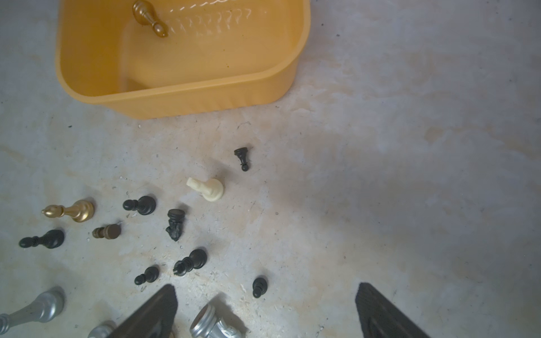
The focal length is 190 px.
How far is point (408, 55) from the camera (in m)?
0.21
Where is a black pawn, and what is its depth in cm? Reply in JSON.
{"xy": [259, 286], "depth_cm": 19.1}
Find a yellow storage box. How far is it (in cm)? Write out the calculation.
Pixel: (190, 99)
Edges: (55, 59), (298, 59)
Apparent span = 298 - 55 = 243 px
Actual span ≈ 22.7 cm
Distance from the camera = focal length × actual span / apparent span = 190 × 22.7 / 243 = 17.7 cm
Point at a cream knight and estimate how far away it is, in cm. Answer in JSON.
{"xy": [209, 189], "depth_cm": 18.7}
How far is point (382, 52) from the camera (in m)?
0.22
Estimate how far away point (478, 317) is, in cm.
17.5
